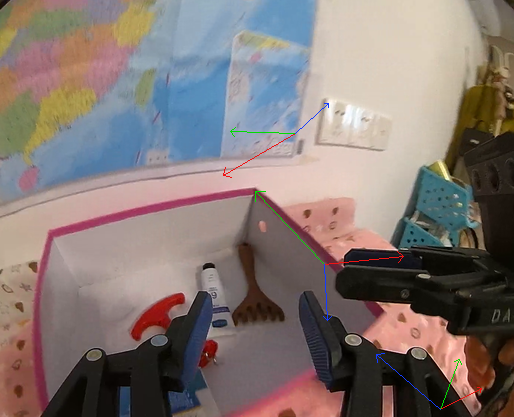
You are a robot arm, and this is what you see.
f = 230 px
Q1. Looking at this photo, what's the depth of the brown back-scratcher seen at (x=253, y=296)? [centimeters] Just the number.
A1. 27.2

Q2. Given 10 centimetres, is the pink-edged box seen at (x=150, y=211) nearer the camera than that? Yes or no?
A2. no

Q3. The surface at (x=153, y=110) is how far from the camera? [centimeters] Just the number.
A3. 23.7

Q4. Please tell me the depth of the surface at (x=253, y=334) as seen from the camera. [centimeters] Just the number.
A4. 23.6

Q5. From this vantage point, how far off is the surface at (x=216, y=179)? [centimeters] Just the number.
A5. 33.2

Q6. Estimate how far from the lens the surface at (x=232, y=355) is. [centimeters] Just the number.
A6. 20.8

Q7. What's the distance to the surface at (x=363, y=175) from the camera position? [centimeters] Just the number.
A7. 50.6

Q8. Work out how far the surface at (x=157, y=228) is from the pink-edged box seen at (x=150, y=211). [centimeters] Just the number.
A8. 2.7

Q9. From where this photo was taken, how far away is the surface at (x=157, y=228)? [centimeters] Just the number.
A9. 27.1

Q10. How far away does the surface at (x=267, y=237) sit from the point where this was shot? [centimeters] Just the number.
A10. 32.2

